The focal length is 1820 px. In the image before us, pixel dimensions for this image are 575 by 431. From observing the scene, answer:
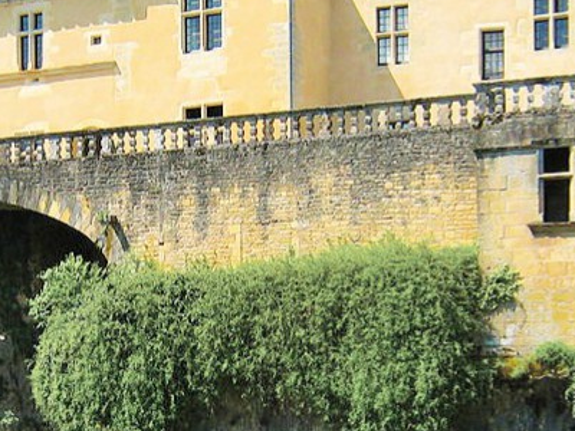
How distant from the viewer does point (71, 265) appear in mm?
26143

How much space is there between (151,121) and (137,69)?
1011 millimetres

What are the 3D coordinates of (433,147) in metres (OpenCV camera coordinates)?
(1.97, -0.93, 24.91)

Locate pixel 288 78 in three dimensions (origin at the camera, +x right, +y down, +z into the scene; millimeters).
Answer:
(8, -2242, 29854)

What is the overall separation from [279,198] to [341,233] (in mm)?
1134

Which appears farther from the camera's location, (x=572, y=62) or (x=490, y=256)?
(x=572, y=62)

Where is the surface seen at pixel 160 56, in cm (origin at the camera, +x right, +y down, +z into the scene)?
(-219, -274, 3137)

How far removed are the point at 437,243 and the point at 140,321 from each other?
13.6 ft

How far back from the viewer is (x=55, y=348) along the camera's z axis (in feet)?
82.2

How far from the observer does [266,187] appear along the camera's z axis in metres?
26.0

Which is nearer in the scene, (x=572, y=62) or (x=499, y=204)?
(x=499, y=204)

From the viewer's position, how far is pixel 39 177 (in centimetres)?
2776

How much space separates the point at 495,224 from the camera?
77.9ft

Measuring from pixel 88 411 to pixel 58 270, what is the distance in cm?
258

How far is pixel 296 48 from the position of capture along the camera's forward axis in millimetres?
30082

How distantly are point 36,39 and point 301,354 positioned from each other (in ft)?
36.5

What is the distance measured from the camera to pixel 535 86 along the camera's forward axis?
24140 mm

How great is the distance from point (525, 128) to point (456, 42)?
20.9 feet

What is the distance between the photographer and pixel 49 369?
82.0 feet

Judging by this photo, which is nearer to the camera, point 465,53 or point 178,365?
point 178,365

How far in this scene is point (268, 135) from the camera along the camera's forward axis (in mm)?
26265
